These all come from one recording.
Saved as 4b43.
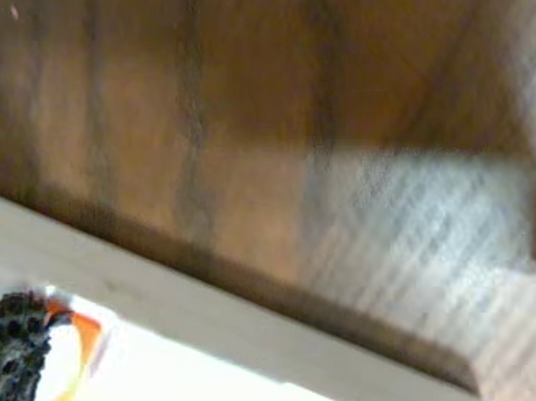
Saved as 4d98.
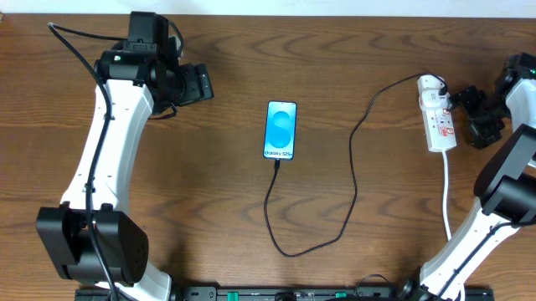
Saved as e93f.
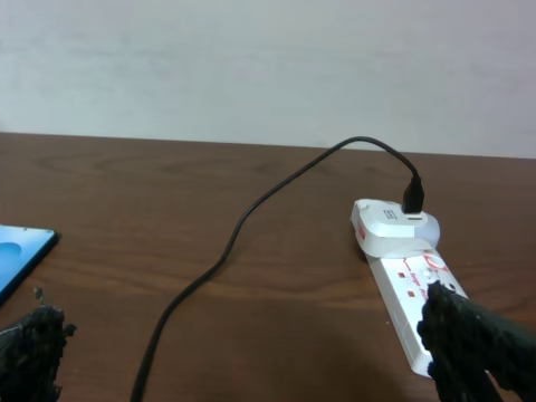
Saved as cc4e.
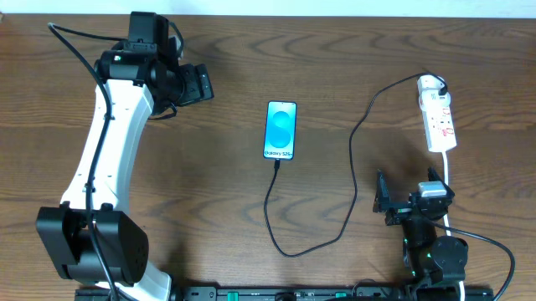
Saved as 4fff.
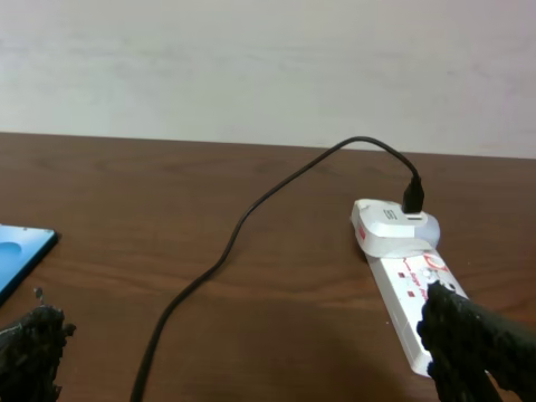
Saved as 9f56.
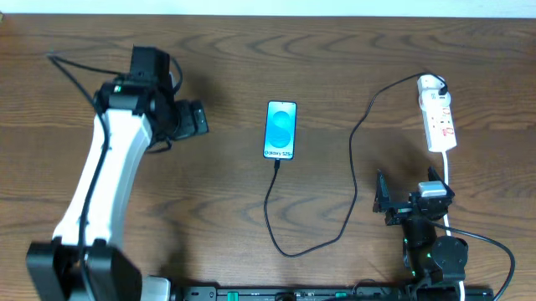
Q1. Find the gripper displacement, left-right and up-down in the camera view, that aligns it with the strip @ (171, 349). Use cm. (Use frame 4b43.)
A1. 2.0 to the left and 0.5 down

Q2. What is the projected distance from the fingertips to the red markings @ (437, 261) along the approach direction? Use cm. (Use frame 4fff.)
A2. 20.6

